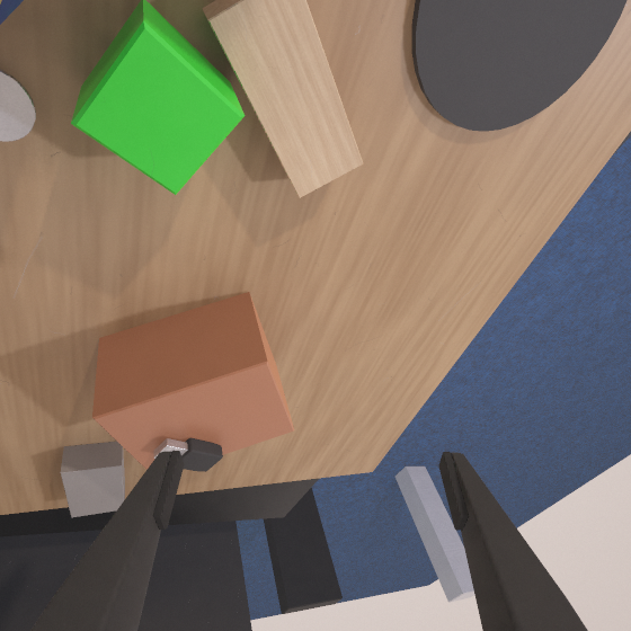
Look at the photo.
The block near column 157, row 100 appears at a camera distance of five inches.
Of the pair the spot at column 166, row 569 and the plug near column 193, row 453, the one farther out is the spot at column 166, row 569.
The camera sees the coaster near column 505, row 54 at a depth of seven inches.
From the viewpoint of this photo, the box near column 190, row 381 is eight inches away.
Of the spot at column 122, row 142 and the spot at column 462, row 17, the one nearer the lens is the spot at column 122, row 142.
